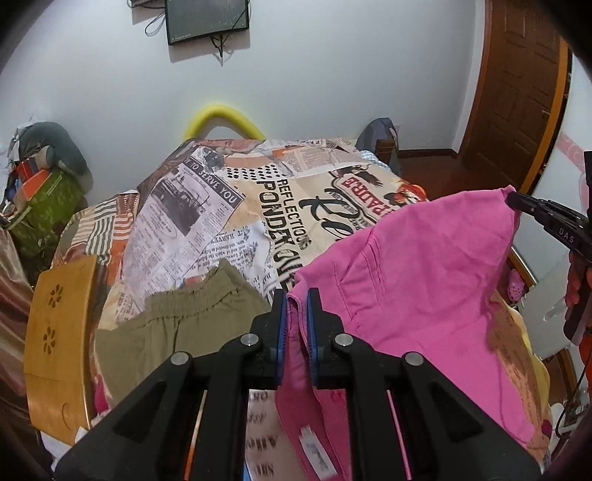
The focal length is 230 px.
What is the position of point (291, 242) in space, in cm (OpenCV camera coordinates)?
(-0.9, 0.7, 39.7)

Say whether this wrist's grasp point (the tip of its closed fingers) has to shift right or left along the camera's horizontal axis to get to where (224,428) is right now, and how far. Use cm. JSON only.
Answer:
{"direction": "left", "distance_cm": 1.8}

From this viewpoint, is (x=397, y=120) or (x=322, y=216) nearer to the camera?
(x=322, y=216)

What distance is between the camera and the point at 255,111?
3.750ft

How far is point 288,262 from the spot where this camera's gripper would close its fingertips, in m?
0.211

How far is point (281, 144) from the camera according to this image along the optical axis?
56.3 centimetres

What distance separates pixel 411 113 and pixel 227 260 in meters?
1.764

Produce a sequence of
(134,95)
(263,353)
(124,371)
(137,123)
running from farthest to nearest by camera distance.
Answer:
(137,123), (134,95), (124,371), (263,353)

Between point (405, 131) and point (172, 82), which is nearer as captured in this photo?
point (172, 82)

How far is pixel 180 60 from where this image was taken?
2.539 feet

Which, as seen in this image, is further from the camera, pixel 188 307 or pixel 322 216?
pixel 322 216

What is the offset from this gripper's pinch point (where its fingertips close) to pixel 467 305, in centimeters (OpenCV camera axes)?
(15.1, 2.4, 2.2)

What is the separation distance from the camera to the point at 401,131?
1540 mm

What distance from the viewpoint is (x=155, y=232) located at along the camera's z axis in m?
0.421

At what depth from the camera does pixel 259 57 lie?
91.2cm

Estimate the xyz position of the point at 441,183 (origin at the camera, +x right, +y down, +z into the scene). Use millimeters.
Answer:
(1135, -438, 1496)

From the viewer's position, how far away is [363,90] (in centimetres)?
121.1

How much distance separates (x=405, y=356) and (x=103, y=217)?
0.910 m

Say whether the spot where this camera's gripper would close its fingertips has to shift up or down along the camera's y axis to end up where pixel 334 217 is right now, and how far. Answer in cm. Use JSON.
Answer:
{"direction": "up", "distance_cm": 7.6}

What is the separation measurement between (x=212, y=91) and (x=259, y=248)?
106.0 cm

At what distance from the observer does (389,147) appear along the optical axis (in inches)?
32.18

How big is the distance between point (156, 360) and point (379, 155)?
3.163 feet

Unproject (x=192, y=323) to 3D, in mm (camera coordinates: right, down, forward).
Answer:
(-169, 137, 322)

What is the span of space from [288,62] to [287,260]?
1.186 m

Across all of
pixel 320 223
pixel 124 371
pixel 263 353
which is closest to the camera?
pixel 263 353

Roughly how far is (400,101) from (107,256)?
189.8 cm

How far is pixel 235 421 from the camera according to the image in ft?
0.139
